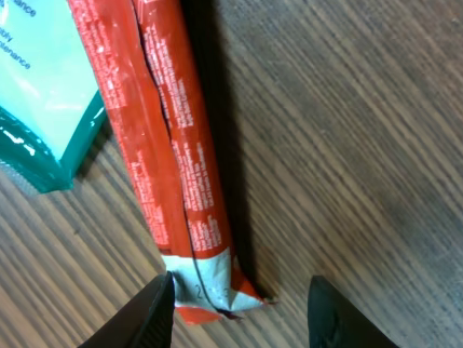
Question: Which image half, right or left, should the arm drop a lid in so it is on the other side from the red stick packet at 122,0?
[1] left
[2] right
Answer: 2

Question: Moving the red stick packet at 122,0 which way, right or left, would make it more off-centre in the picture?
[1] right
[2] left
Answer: 2

